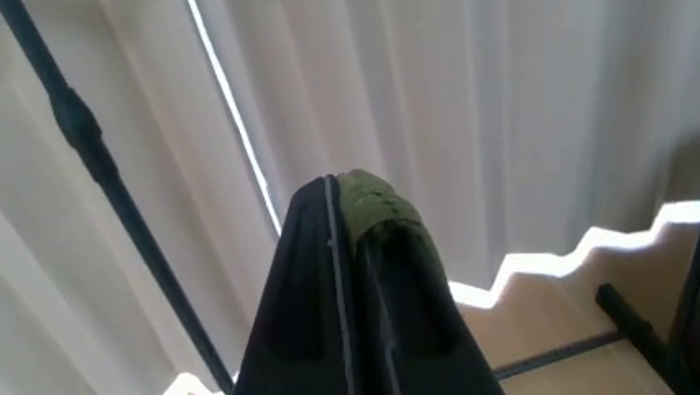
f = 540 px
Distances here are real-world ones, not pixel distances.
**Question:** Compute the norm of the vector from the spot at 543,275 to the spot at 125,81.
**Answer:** 94.4 cm.

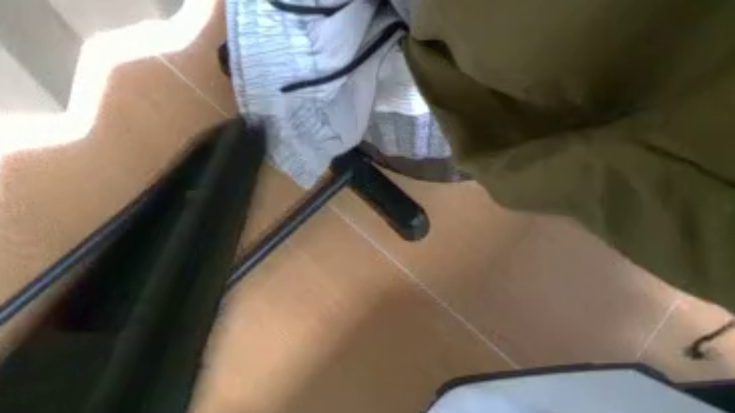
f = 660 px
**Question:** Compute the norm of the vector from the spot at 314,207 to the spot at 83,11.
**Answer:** 38.6 cm.

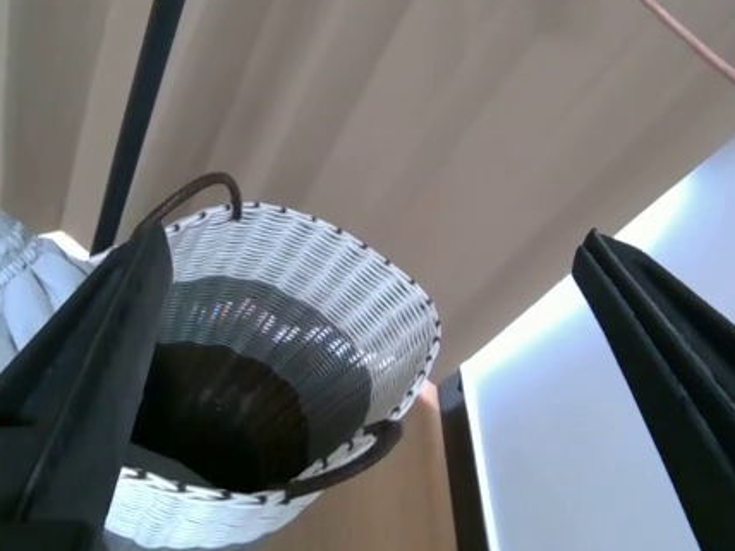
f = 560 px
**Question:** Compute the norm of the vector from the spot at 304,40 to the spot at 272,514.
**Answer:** 61.3 cm.

